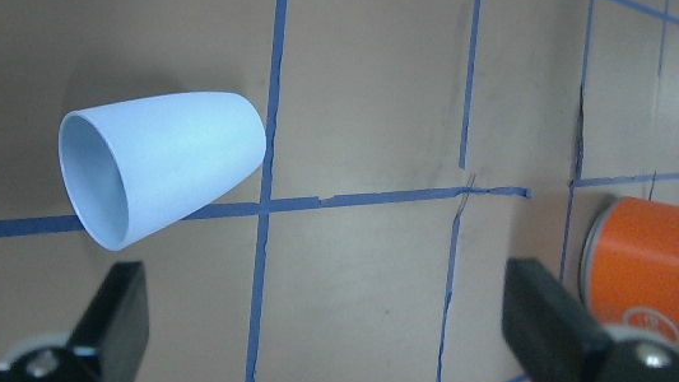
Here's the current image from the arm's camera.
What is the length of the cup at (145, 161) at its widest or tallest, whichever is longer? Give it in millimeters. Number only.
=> 117
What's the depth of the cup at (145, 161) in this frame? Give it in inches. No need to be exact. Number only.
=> 12
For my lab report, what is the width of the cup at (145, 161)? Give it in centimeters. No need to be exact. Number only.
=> 7
